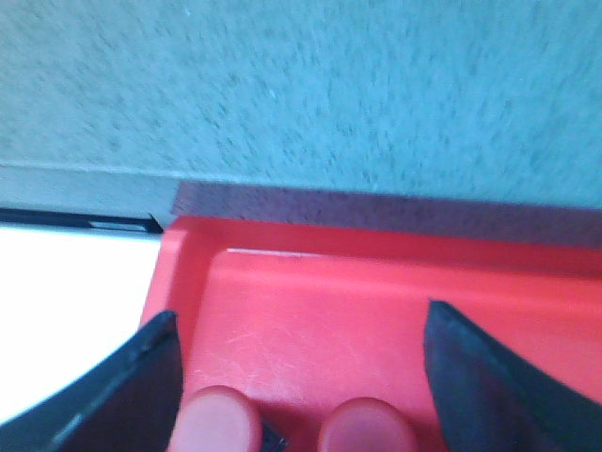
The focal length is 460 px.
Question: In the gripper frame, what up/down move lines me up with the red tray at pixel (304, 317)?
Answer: Down: 8.7cm.

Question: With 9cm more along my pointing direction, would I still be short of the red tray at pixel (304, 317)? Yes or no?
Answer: Yes.

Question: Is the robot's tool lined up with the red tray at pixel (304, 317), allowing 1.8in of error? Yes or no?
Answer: No.

